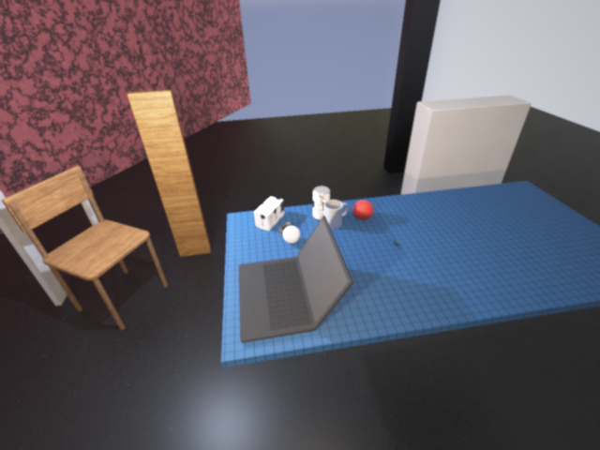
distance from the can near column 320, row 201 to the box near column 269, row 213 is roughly 20 centimeters
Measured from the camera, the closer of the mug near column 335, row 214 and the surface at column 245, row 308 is the surface at column 245, row 308.
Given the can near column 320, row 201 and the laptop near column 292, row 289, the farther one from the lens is the can.
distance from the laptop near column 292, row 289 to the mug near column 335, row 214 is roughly 37 centimeters
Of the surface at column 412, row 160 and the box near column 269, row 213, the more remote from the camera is the surface at column 412, row 160.
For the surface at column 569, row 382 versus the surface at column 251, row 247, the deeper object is the surface at column 569, row 382.
